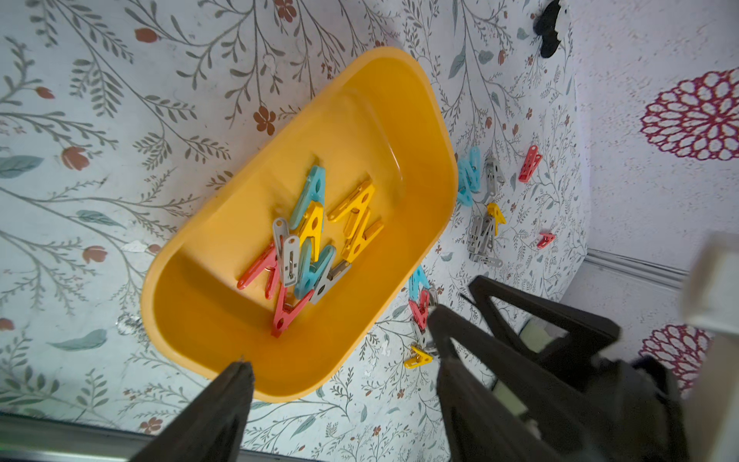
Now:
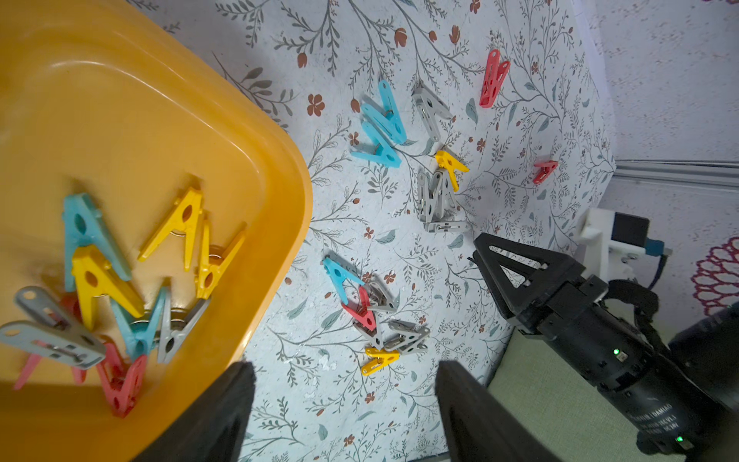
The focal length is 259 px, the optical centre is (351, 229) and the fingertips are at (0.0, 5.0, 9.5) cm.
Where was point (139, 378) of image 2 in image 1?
[300, 308]
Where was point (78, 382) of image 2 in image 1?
[263, 298]
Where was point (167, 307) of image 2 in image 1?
[331, 260]
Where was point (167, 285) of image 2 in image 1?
[331, 245]
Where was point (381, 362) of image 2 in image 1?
[419, 361]
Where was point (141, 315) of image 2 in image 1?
[315, 260]
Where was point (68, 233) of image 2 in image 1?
[310, 189]
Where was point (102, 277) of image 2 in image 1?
[319, 224]
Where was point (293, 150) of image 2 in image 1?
[455, 171]
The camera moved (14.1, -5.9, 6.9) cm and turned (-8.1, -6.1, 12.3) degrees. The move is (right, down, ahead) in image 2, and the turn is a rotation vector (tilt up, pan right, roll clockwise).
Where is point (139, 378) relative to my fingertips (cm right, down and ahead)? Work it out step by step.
Same point in image 1: (300, 308)
Lens distortion: small
With the camera's turn undone = (300, 308) rotated by (8.1, 6.1, -12.3) degrees = (343, 275)
Shift in x = 343 − 139 = 204 px
Pixels from centre = 343 − 351 = -8 px
Depth = (focal length × move right − pixels from centre × move ahead) ÷ shift = (259 × 14.1 − (-8) × 6.9) ÷ 204 = (3651.9 − (-55.2)) ÷ 204 = 3707.1 ÷ 204 = 18.2 cm
Right of the camera ≈ -14.9 cm
Down from the camera ≈ 9.9 cm
Offset = (right, down, depth) − fingertips = (-14.9, 9.9, 18.2) − (0.0, 5.0, 9.5) = (-14.9, 4.9, 8.7) cm
Would the fingertips close on that exact spot? no
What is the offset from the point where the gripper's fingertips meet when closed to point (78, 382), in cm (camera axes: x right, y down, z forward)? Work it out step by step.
Same point in image 1: (263, 298)
Lens distortion: small
With the camera's turn undone = (263, 298) rotated by (8.1, 6.1, -12.3) degrees = (307, 272)
Shift in x = 307 − 78 = 229 px
Pixels from centre = 307 − 351 = -44 px
Depth = (focal length × move right − pixels from centre × move ahead) ÷ shift = (259 × 14.1 − (-44) × 6.9) ÷ 229 = (3651.9 − (-303.6)) ÷ 229 = 3955.5 ÷ 229 = 17.3 cm
Right of the camera ≈ -18.3 cm
Down from the camera ≈ 9.7 cm
Offset = (right, down, depth) − fingertips = (-18.3, 9.7, 17.3) − (0.0, 5.0, 9.5) = (-18.3, 4.7, 7.8) cm
Would the fingertips close on that exact spot? no
